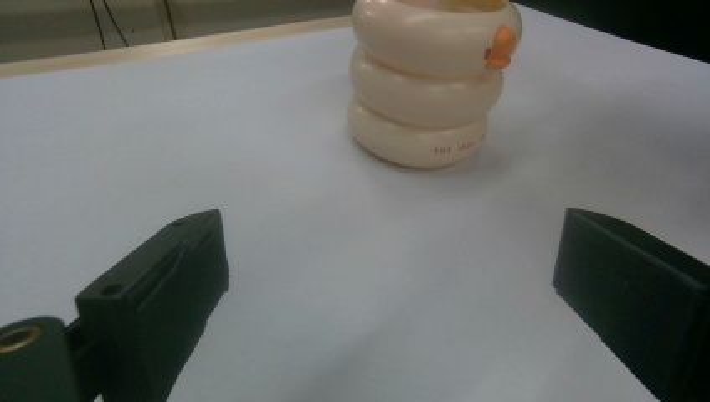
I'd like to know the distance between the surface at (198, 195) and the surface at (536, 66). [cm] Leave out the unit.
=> 38.3
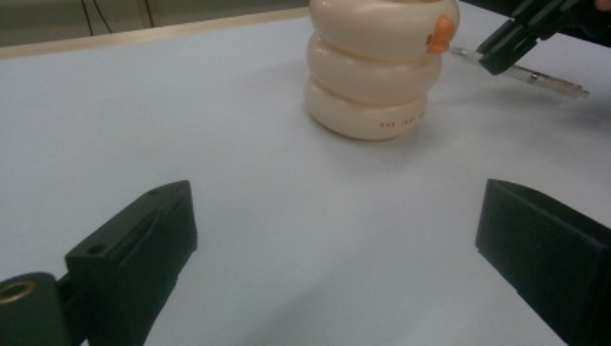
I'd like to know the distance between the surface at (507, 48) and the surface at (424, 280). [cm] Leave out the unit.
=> 22.1
